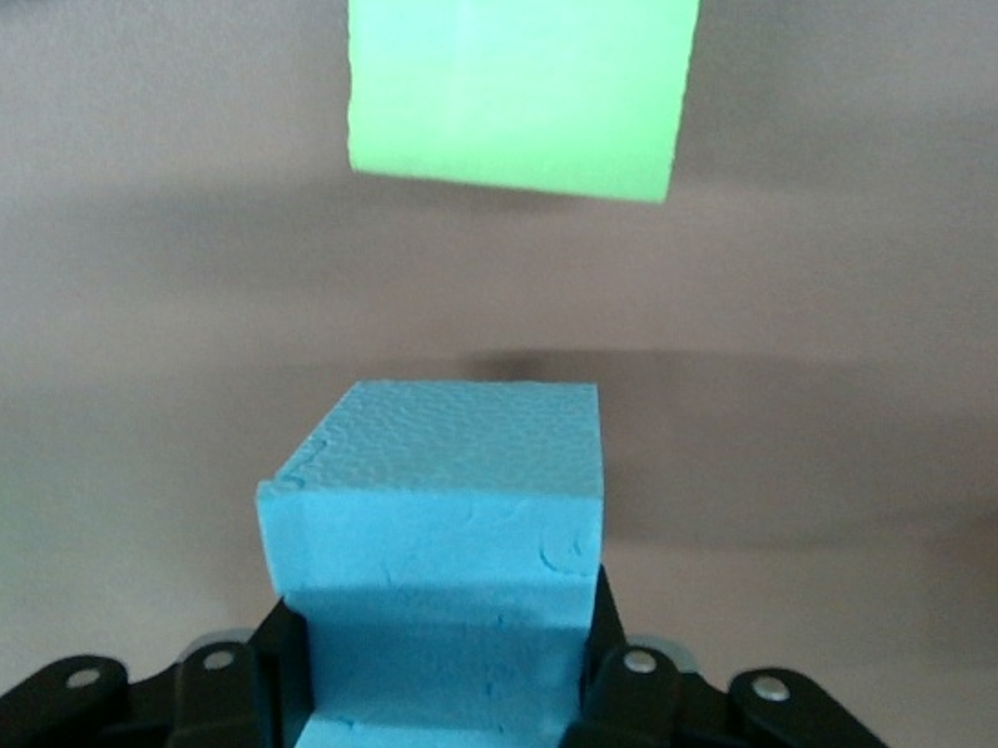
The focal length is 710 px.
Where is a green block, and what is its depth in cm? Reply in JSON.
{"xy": [522, 31], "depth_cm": 11.7}
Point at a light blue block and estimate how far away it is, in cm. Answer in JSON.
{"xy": [433, 517], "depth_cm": 11.4}
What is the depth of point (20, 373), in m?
0.233
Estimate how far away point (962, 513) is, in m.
0.212
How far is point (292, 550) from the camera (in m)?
0.118
